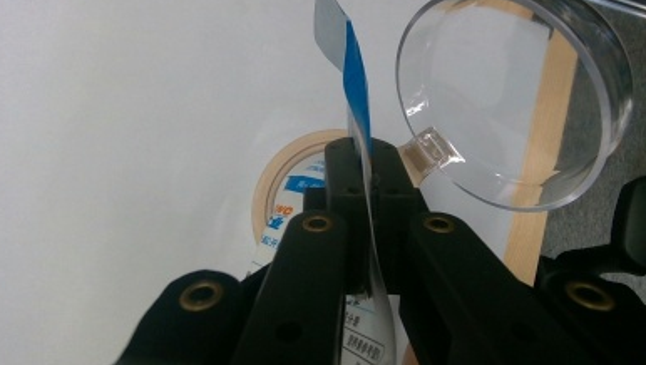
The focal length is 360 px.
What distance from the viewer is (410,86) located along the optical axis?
147mm

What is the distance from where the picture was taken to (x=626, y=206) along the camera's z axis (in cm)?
30.5

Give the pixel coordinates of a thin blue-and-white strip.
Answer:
(355, 69)

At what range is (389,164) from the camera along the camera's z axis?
104 mm

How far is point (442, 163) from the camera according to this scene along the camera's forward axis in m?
0.156

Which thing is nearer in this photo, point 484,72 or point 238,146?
point 238,146

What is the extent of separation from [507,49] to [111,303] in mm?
351

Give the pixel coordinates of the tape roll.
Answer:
[292, 185]

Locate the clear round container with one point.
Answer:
(514, 94)

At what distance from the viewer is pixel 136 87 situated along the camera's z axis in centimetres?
27.0

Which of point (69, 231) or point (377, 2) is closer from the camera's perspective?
point (69, 231)

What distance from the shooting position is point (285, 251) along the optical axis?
7.0 cm

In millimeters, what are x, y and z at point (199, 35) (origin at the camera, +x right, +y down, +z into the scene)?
(-94, -112, 278)

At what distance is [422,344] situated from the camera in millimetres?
74

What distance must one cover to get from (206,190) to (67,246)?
9.9 centimetres

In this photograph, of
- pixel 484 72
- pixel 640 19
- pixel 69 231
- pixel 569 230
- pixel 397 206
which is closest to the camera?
pixel 397 206

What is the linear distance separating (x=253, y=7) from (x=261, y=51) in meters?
0.038

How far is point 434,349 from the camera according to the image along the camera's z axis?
6.9 centimetres

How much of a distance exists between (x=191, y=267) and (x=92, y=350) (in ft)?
0.260

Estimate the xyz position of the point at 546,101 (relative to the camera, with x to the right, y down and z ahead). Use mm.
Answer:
(183, -67, 290)
